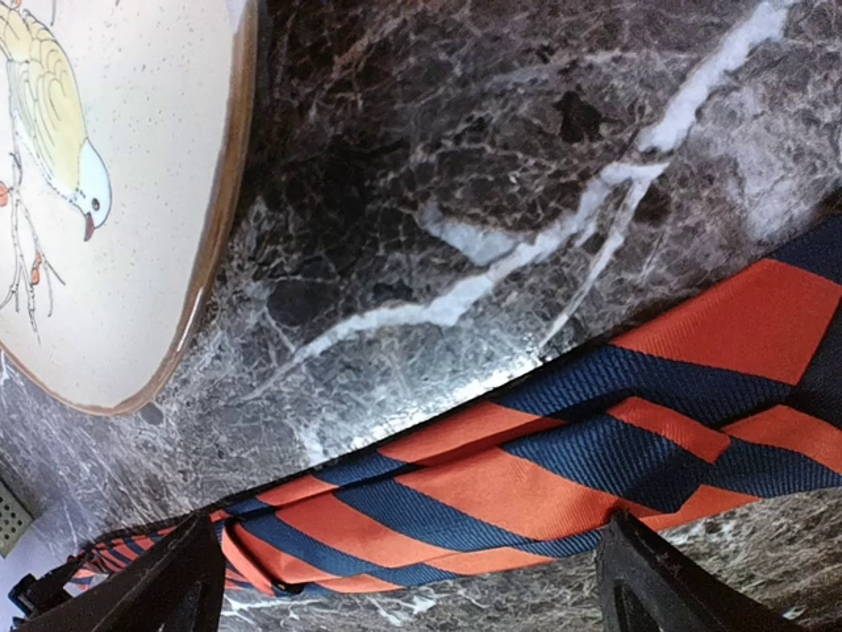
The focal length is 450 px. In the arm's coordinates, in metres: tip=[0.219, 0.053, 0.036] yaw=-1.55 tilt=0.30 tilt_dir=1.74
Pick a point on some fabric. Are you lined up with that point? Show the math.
Fabric: at (705, 414)
Spot straight below the gripper: (433, 484)
Gap right in the picture: about 0.059 m
Gap up in the picture: about 0.034 m
Picture right, in the arm's axes = (cos(yaw), sin(yaw)) = (cos(-1.55), sin(-1.55)) = (0.021, -1.000)
Picture up, in the arm's axes = (-sin(yaw), cos(yaw)) = (1.000, 0.021)
Move = gap right * picture right + gap up * picture up = 0.059 * (0.021, -1.000) + 0.034 * (1.000, 0.021) = (0.035, -0.058) m
Target = tip + move = (0.219, 0.053) + (0.035, -0.058) = (0.254, -0.005) m
Distance to move = sqrt(0.035^2 + (-0.058)^2) = 0.068 m
Lined up (within 0.02 m)? 0.068 >= 0.02, so no
